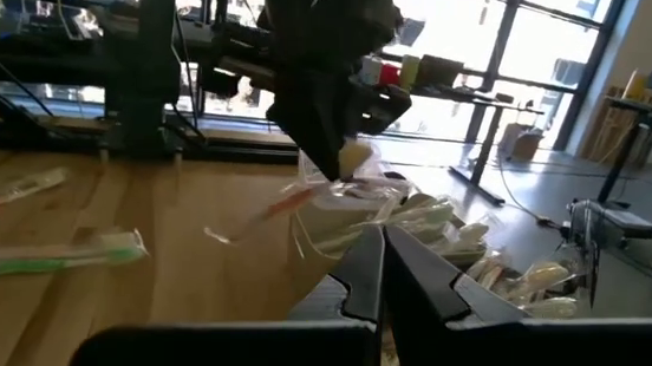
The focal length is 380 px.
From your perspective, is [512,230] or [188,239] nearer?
[188,239]

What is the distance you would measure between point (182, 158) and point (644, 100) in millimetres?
3516

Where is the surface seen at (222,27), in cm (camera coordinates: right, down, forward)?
(-6.8, -10.2, 25.3)

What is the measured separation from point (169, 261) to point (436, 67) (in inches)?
99.31

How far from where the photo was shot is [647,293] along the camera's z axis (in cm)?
214.3

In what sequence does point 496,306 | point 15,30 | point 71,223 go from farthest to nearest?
point 15,30 > point 71,223 > point 496,306

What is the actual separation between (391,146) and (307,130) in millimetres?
3641

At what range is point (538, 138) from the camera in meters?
4.109

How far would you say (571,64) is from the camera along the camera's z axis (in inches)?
171.26

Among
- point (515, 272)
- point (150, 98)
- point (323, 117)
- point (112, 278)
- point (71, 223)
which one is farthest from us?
point (150, 98)

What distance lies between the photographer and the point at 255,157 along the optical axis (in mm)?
715

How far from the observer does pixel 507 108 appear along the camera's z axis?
8.903 ft

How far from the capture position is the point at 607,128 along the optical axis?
436.6 cm

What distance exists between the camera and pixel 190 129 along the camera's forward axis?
2.354 ft

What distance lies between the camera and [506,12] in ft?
12.692

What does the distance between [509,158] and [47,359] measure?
455.4 cm

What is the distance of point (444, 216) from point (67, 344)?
373mm

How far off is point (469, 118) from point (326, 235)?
410.2 centimetres

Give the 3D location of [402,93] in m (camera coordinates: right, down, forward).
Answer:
(0.070, -0.082, 0.346)

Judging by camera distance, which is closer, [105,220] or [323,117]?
[323,117]

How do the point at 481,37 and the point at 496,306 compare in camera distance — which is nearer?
the point at 496,306

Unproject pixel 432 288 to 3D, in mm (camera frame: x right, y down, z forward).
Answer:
(19, 19, 68)

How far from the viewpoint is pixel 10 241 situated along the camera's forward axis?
1.324ft
